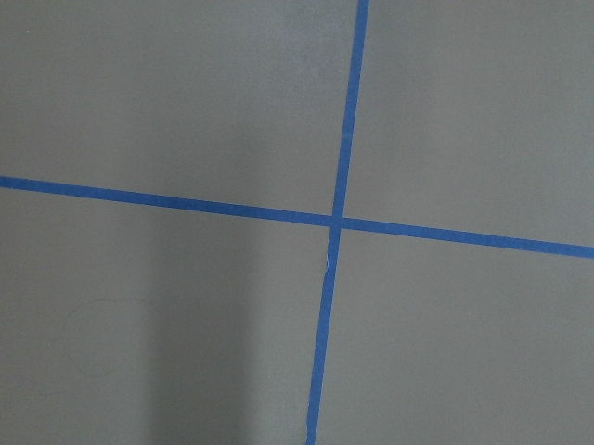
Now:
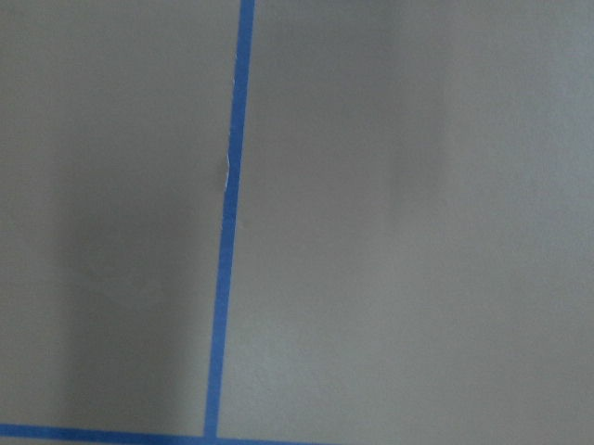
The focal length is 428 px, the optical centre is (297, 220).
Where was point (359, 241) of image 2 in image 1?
out of view
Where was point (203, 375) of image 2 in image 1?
out of view
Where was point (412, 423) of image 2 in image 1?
out of view
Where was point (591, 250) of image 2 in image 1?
out of view
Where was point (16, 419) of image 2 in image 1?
out of view
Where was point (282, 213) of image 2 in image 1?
out of view
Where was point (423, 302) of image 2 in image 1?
out of view
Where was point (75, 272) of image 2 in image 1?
out of view
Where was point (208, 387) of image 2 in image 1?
out of view
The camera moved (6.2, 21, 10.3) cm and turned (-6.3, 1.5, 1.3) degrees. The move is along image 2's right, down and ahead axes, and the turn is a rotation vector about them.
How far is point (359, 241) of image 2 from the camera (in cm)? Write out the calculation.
Match in image 1: out of view, so can't triangulate
Estimated depth ~ 31.1 cm
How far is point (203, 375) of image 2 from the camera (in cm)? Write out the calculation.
Match in image 1: out of view, so can't triangulate
Estimated depth ~ 31.5 cm
